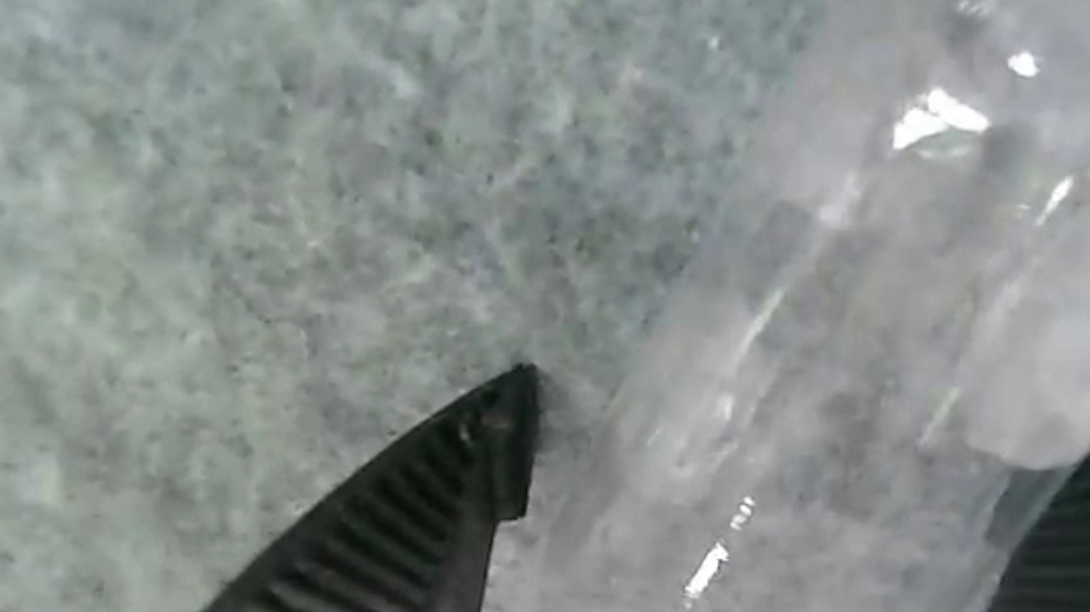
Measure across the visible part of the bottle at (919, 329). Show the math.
Physical size: about 5.6 cm
Endpoints: (731, 195), (1089, 449)
Apparent size = sqrt((1089 - 731)^2 + (449 - 195)^2) = 439 px
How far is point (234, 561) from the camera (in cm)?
12.8
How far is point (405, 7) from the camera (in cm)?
10.4
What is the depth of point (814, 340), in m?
0.110
